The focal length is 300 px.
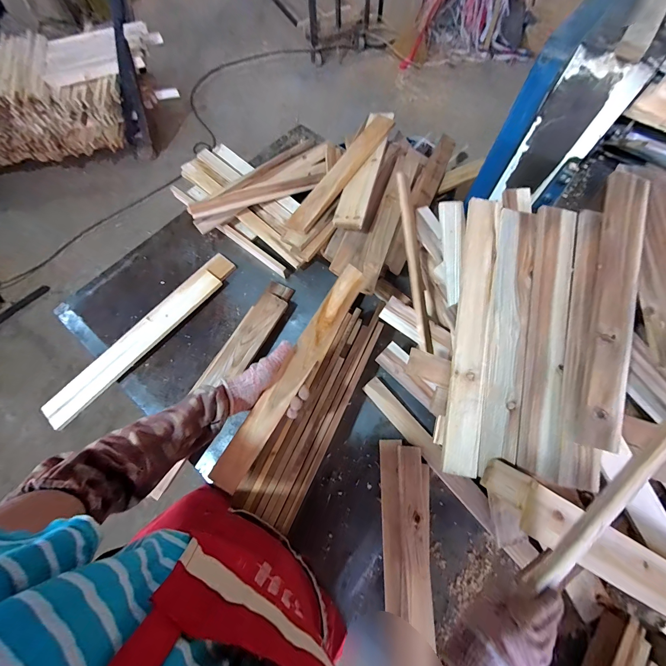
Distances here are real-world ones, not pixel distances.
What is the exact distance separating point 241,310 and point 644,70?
908 mm

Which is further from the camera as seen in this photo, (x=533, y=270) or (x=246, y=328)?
(x=246, y=328)

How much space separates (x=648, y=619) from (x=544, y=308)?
2.009 feet

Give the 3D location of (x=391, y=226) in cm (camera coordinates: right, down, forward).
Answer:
(15.6, -28.6, 81.3)

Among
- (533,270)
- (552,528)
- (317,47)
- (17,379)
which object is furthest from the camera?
(317,47)

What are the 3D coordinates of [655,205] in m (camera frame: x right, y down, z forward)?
(0.617, -0.244, 0.580)

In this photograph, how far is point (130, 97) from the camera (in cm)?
150.4

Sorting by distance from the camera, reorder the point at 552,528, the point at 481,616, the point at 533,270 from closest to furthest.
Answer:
the point at 481,616 < the point at 552,528 < the point at 533,270

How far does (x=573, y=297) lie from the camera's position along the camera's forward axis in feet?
1.839

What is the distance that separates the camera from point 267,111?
6.366 feet

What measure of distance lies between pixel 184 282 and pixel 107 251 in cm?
125.4

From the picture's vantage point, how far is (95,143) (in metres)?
1.596

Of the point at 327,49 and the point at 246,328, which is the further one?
the point at 327,49

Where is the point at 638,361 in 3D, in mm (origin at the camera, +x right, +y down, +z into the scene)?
(583, 54, 579)

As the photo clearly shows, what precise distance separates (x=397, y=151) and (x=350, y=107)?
1.493 m

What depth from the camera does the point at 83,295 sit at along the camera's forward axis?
845 mm

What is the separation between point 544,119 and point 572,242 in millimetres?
280

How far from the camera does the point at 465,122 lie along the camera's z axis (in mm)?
1916

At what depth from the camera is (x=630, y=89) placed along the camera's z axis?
1.733 ft

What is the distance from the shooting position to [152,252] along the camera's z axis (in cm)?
87.9

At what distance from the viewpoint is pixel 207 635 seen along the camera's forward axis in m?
0.211

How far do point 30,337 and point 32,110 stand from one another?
1108mm

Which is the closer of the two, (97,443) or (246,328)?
(97,443)
